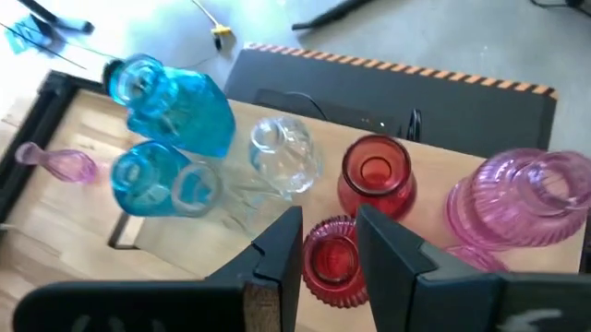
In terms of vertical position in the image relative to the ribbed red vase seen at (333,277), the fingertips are further up.
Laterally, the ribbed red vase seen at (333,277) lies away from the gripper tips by 9 mm to the right.
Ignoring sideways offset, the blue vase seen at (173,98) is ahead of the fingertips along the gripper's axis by 160 mm.
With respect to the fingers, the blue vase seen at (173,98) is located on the left.
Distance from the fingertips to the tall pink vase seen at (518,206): 134 mm.
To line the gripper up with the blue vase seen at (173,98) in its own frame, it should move 120 mm to the left and 21 mm up.
